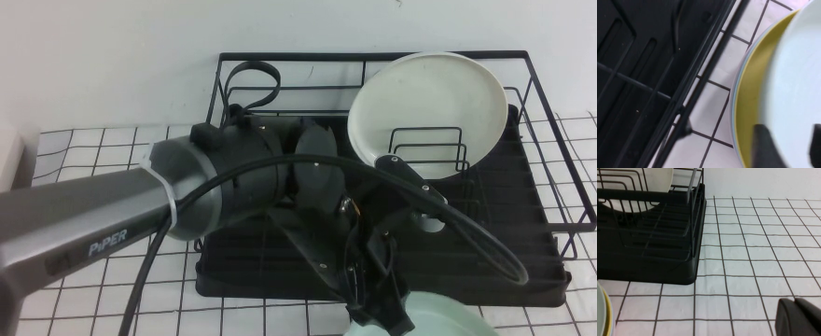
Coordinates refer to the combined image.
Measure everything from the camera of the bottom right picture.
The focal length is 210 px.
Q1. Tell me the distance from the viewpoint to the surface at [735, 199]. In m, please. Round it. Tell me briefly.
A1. Along the camera's viewing axis, the surface at [735, 199] is 0.59 metres out.

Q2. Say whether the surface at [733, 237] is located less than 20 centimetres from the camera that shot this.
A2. No

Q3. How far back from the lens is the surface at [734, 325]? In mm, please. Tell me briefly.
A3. The surface at [734, 325] lies at roughly 301 millimetres from the camera.

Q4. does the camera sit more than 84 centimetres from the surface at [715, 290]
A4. No

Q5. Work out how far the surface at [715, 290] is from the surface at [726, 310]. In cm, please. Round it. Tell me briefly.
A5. Taking depth into account, the surface at [715, 290] and the surface at [726, 310] are 4 centimetres apart.

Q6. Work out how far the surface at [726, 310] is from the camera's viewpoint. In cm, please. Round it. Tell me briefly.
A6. The surface at [726, 310] sits 32 centimetres from the camera.

